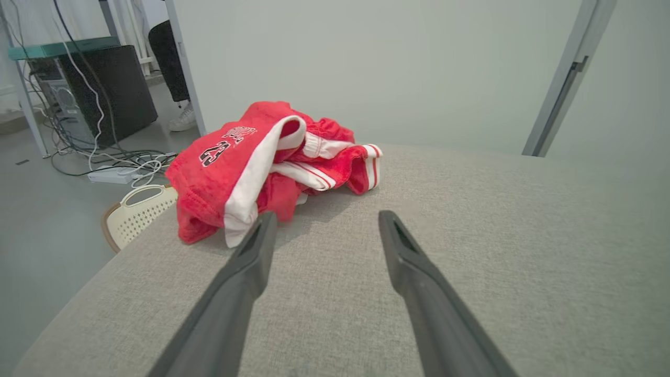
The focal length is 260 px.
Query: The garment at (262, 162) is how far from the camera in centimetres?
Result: 19.3 cm
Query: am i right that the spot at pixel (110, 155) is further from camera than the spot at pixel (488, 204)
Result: yes
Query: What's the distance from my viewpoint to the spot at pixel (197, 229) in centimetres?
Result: 24.7 cm
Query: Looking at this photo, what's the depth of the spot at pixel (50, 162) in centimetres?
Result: 118.3 cm
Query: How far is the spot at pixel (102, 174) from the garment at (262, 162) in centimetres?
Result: 127.8 cm
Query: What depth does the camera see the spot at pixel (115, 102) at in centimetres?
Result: 133.8 cm
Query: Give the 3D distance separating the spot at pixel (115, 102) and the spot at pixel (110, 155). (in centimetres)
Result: 32.2 cm
